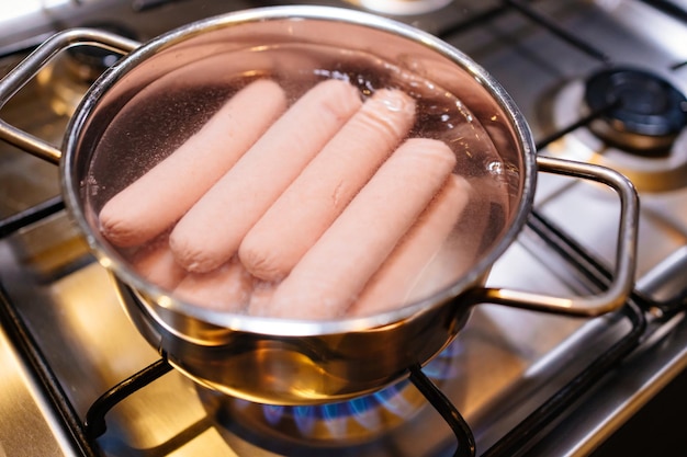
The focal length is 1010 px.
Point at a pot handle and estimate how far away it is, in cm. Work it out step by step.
Position in the image: (622, 250)
Edges: (550, 311), (624, 178)
Size in the image = √((624 − 550)² + (311 − 178)²) = 152 px
Real size ≈ 6.3 cm
Distance = focal length × real size ÷ size in the image = 1010 × 6.3 ÷ 152 = 41.9 cm
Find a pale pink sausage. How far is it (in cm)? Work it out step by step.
Position in the image: (363, 235)
Edges: (289, 316), (445, 145)
Size in the image = √((445 − 289)² + (316 − 145)²) = 231 px
Real size ≈ 10.2 cm
Distance = focal length × real size ÷ size in the image = 1010 × 10.2 ÷ 231 = 44.6 cm
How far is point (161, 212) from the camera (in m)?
0.45
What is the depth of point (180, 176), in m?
0.46
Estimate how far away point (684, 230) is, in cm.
57.6
